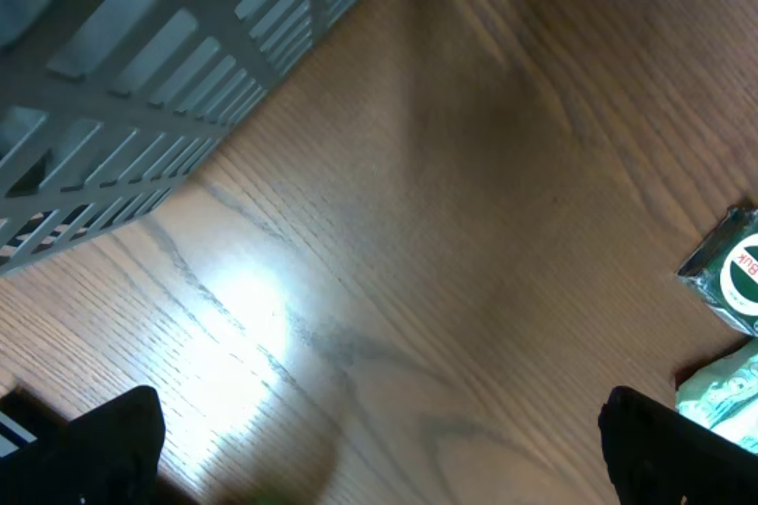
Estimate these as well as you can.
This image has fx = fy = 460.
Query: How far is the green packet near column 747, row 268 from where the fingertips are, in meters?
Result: Approximately 0.32 m.
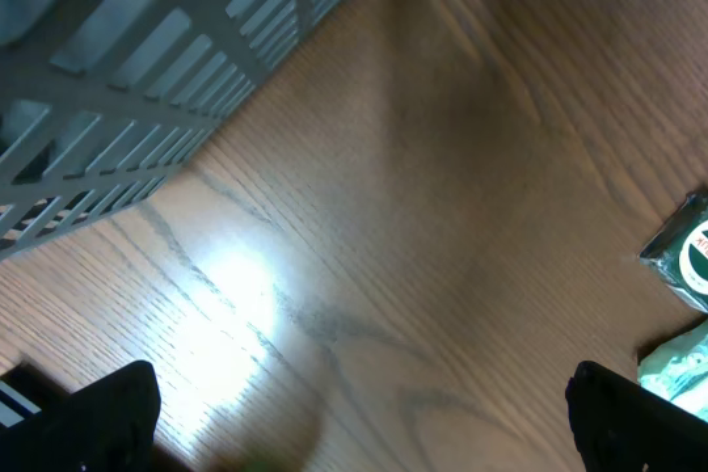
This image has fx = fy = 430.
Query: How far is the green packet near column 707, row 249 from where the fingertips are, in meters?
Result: Approximately 0.32 m.
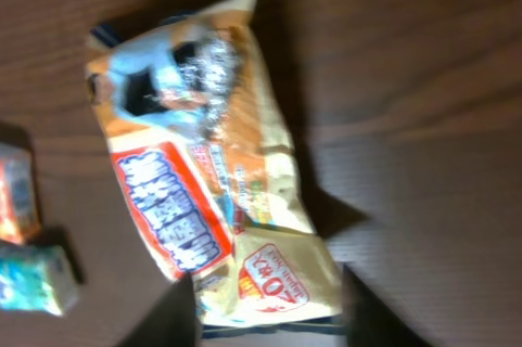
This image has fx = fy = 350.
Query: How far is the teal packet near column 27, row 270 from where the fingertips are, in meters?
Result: Approximately 0.26 m.
